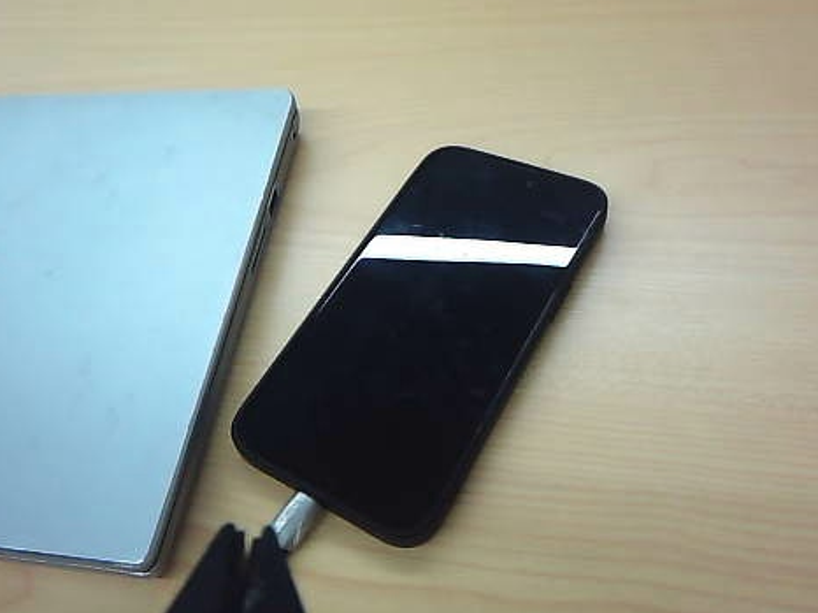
[request] Suppose the image is mirrored top-to-bottom; is the silver Dell laptop then positioned lower in it than the black phone?
1. yes
2. no
[reply] 1.
[request] Reading the objects left to right like words in a sentence, does the black phone come before or after the silver Dell laptop?
1. after
2. before
[reply] 1.
[request] If I want to set a napkin beside the silver Dell laptop on the side facing the black phone, which side of the silver Dell laptop is that in the image, left or right?
1. right
2. left
[reply] 1.
